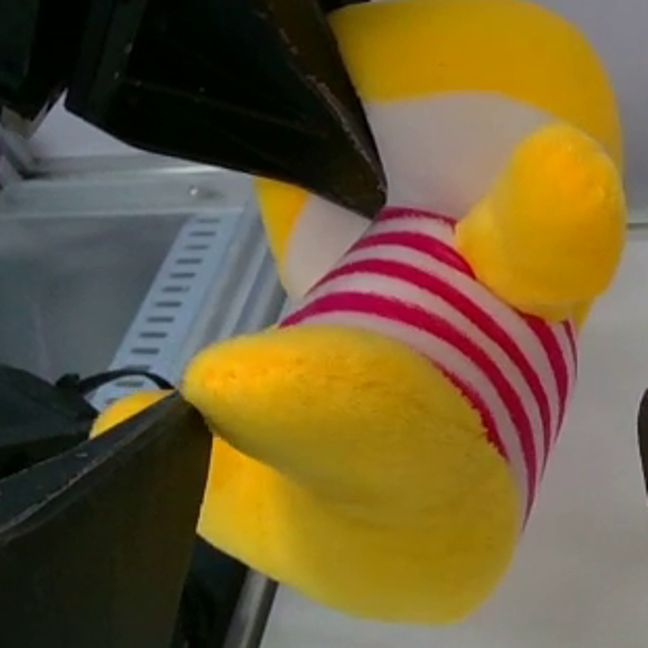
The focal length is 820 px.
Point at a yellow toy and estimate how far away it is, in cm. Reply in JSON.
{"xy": [388, 424], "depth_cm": 13.9}
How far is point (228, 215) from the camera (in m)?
0.50
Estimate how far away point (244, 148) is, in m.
0.20
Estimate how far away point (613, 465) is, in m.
0.34
